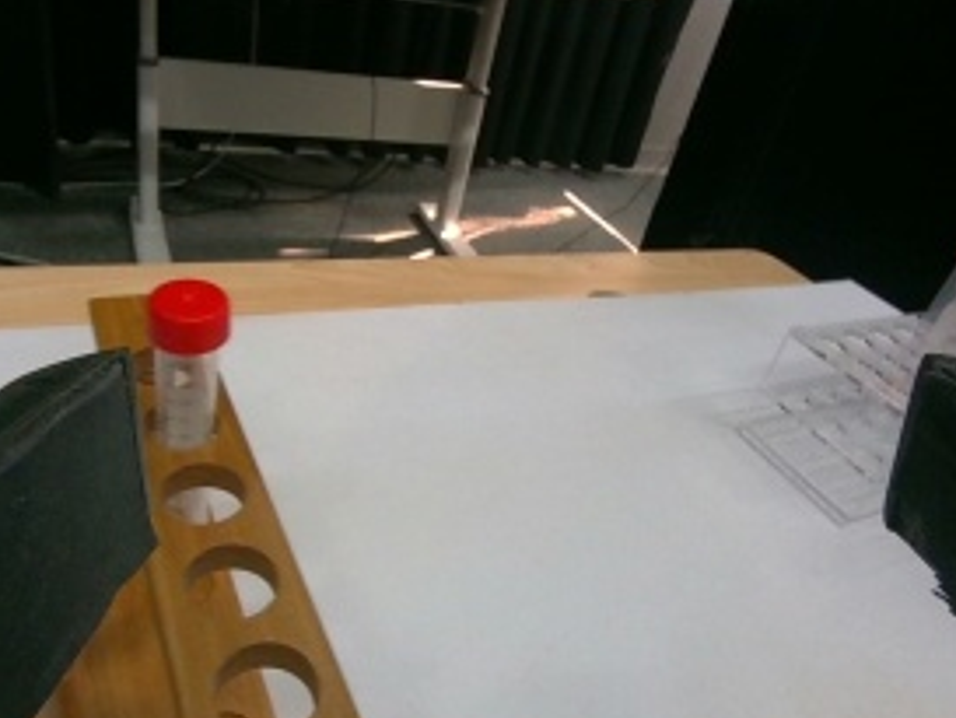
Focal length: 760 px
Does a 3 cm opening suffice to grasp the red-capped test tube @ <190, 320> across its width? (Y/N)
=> Y
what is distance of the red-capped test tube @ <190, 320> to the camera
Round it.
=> Along the camera's viewing axis, the red-capped test tube @ <190, 320> is 19 cm out.
